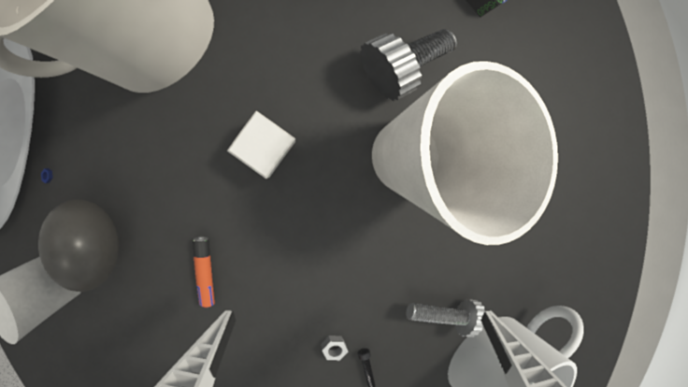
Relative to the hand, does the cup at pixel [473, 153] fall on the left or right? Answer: right
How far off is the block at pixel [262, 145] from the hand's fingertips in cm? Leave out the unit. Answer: 9.7
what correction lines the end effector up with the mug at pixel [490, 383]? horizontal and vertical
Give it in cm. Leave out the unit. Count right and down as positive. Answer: (10.2, 9.5)
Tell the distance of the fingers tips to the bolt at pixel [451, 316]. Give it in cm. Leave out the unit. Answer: 10.7
